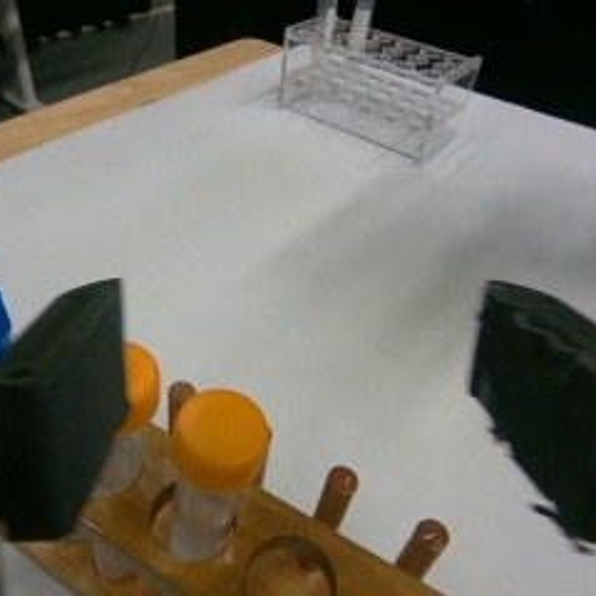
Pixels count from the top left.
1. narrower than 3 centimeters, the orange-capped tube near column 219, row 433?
Yes.
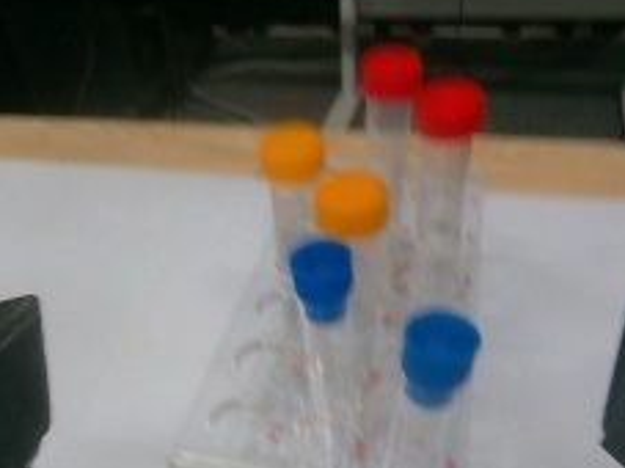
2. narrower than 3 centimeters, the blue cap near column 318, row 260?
Yes.
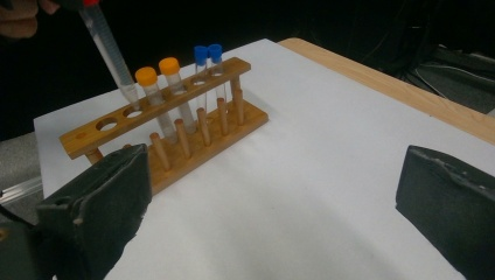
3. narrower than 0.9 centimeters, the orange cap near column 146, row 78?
No.
